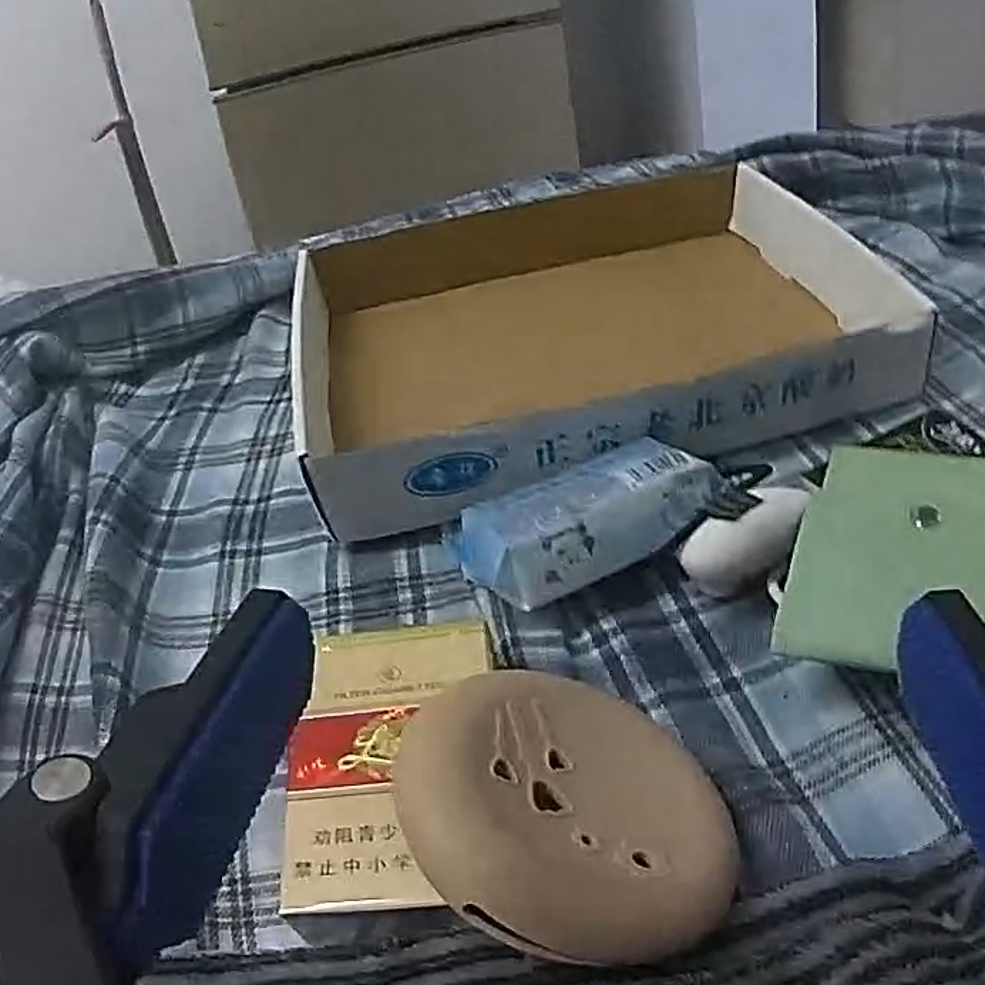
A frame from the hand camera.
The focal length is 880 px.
Operator: Is the blue tissue pack thinner than 70 mm across? Answer yes or no.
Robot: yes
Operator: in the picture, is the gold-and-red packet down or up relative to the empty open cardboard box at column 607, row 329?
Robot: down
Operator: The green pouch: which way does the empty open cardboard box at column 607, row 329 have to move to get there, right or left?
Robot: right
Operator: Judging by depth from the camera, is the gold-and-red packet closer or farther than the empty open cardboard box at column 607, row 329?
Robot: closer
